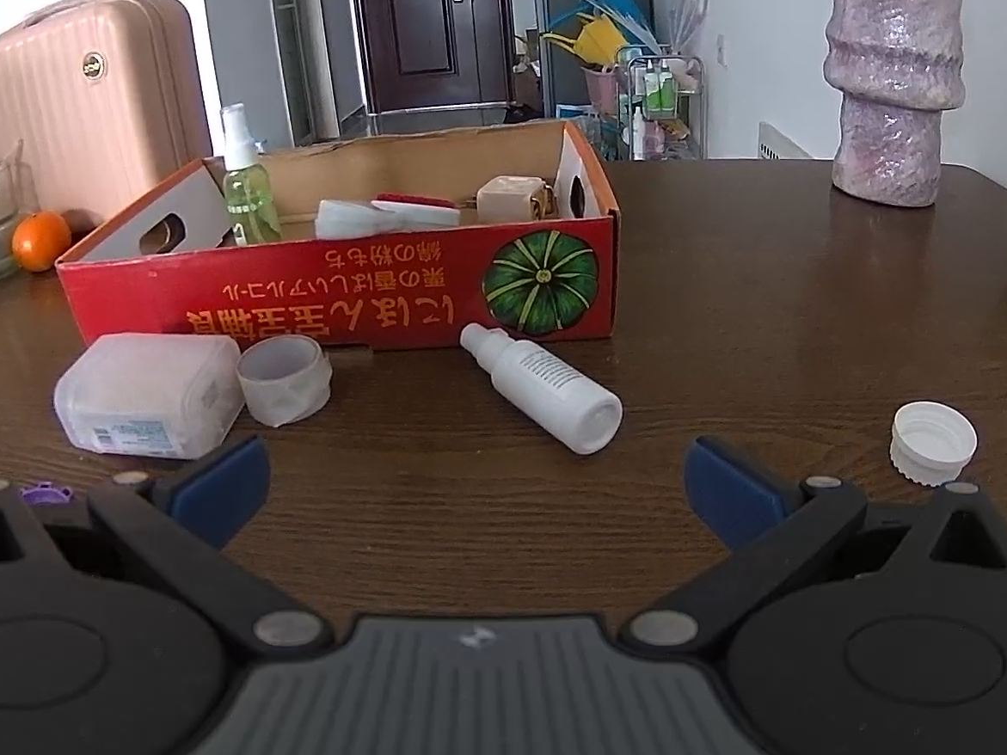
Q: Can you see whether the red cardboard box or the frosted plastic container is farther from the camera? Answer in a sentence.
A: Given the red cardboard box and the frosted plastic container, the farther one from the lens is the red cardboard box.
Q: How wide is the white bottle, for grasping purposes? Report lengths in centimeters. Answer in a sentence.
A: A grasp on the white bottle requires a jaw opening of about 2.8 centimeters.
Q: What's the z-distance of the purple vase from the camera? Report lengths in centimeters. Answer in a sentence.
A: Relative to the camera, the purple vase sits at a depth of 42.2 centimeters.
Q: the small wooden block vs the tape roll, which is further away
Answer in a sentence.
A: Of the small wooden block and the tape roll, the one sitting further away is the small wooden block.
Q: The white cap — depth? Report lengths in centimeters. Answer in a sentence.
A: The distance from the camera to the white cap is 21.3 centimeters.
